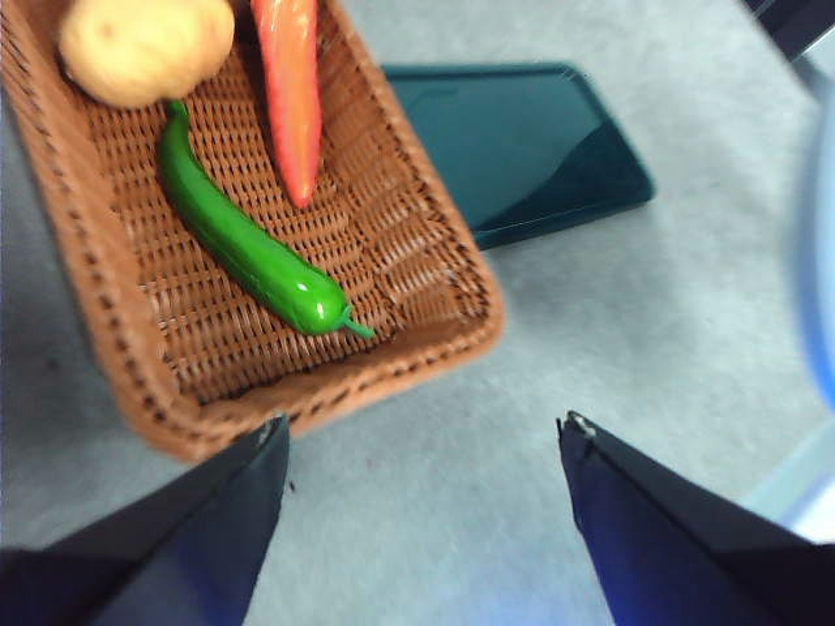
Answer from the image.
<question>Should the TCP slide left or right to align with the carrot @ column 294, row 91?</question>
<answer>left</answer>
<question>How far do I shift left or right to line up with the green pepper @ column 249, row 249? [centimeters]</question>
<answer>8.8 cm left</answer>
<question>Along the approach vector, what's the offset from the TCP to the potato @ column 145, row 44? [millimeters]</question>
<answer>around 209 mm</answer>
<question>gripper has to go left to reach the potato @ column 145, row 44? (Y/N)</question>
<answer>Y</answer>
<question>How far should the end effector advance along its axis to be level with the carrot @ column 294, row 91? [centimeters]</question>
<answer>around 25.1 cm</answer>
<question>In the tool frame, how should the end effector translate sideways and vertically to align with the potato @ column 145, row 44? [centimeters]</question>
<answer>14.0 cm left; 9.4 cm up</answer>
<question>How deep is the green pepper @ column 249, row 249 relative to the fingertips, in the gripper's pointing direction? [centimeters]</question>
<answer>around 17.4 cm</answer>
